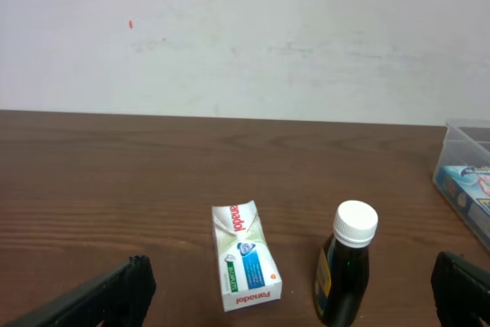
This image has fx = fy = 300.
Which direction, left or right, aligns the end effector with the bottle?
right
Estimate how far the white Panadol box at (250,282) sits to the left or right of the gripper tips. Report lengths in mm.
left 29
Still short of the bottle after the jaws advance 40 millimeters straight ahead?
yep
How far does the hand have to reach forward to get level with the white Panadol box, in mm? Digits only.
108
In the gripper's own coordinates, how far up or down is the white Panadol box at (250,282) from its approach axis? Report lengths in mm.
down 126
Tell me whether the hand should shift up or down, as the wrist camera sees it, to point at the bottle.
down
